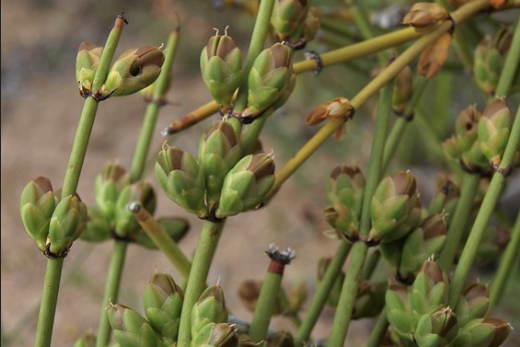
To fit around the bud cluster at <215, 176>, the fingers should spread 1.5 cm.
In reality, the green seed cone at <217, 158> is 0.5 cm wide.
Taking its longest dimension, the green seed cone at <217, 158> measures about 1.1 cm.
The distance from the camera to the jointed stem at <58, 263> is 16.5 cm.
